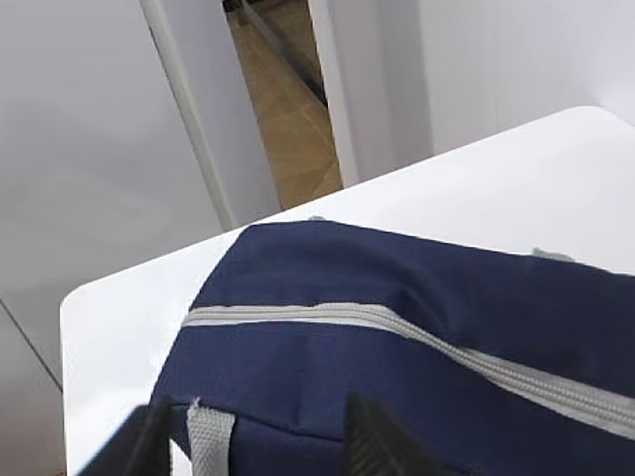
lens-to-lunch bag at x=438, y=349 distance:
26.7 cm
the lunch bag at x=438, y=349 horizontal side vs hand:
Right
